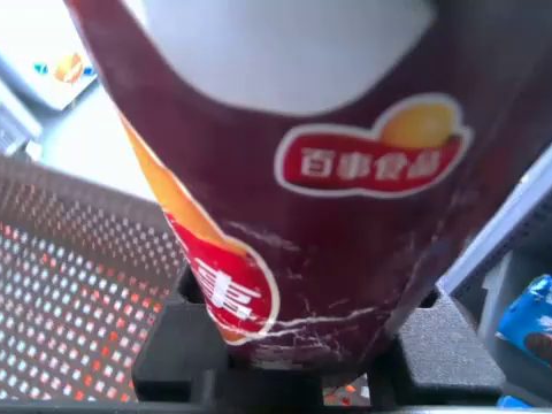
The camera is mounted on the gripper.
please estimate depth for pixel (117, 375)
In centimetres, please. 28.1 cm.
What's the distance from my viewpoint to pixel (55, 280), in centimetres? 32.2 cm.
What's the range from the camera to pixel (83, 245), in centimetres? 31.8 cm.
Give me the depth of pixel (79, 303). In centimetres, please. 31.0 cm.
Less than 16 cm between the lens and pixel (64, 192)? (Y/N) N.
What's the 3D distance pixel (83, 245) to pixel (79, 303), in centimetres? 4.8 cm.
